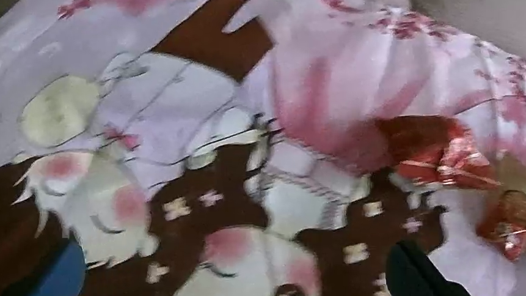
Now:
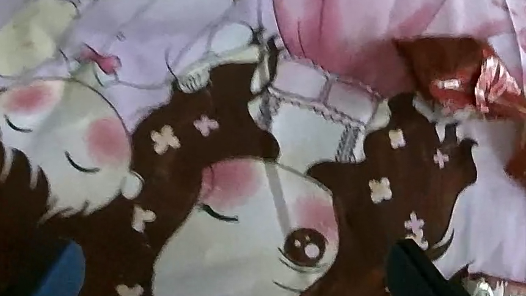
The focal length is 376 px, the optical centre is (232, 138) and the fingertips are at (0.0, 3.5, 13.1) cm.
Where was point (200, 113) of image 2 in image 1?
[207, 187]
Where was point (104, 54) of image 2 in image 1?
[126, 133]
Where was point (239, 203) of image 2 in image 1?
[236, 262]
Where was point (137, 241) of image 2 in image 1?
[151, 291]
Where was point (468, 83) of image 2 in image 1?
[434, 161]
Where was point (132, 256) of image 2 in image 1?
out of view
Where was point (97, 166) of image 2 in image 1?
[120, 228]
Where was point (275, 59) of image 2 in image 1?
[271, 141]
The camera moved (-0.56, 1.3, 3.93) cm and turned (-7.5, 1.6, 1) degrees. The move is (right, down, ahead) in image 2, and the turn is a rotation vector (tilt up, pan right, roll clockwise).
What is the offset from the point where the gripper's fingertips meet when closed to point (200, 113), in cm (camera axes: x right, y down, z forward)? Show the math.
Same point in image 1: (207, 187)
Lens distortion: small
Without the rotation = (207, 187) rotated by (7.5, -1.6, -1) degrees = (197, 138)
Shift in y = 138 − 113 = 25 px
Pixels from centre = 138 − 138 = 0 px
Depth = (focal length × move down − pixels from centre × move ahead) / shift = (376 × 1.3 − 0 × 3.93) / 25 = (488.8 − 0) / 25 = 488.8 / 25 = 19.6 cm
Right of the camera = (x − centre x) × depth / focal length = (200 − 232) × 19.6 / 376 = -1.7 cm
Down from the camera = (y − centre y) × depth / focal length = (113 − 138) × 19.6 / 376 = -1.3 cm
From the fingertips = (right, down, depth) − fingertips = (-1.7, -1.3, 19.6) − (0.0, 3.5, 13.1) = (-1.7, -4.8, 6.5) cm
Between the fingers? no
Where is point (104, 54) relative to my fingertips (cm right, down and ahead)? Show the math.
Same point in image 1: (126, 133)
Lens distortion: too large to triangulate
Depth by eye ≈ 19.8 cm
Right of the camera ≈ -7.1 cm
Down from the camera ≈ -4.7 cm
From the fingertips = (right, down, depth) − fingertips = (-7.1, -4.7, 19.8) − (0.0, 3.5, 13.1) = (-7.1, -8.2, 6.7) cm
Between the fingers? no
